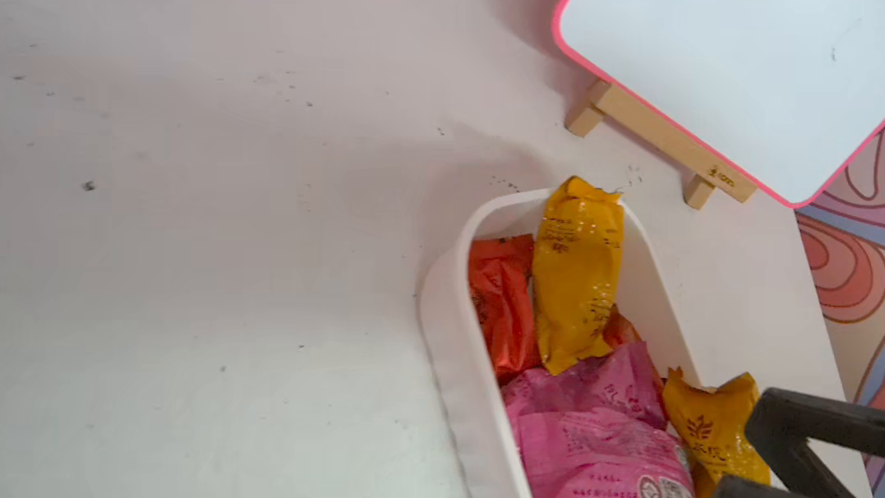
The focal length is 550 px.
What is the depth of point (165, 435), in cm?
23.0
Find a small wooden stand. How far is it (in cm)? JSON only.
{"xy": [607, 102], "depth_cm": 42.3}
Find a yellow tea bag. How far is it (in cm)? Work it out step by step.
Location: (580, 228)
Edges: (532, 271), (617, 281)
Size in the image = √((617 − 532)² + (281 − 271)²) = 86 px
Real size ≈ 5.1 cm
Depth = focal length × real size ÷ size in the image = 550 × 5.1 ÷ 86 = 32.6 cm
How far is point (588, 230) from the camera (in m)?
0.324
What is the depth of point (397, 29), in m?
0.388
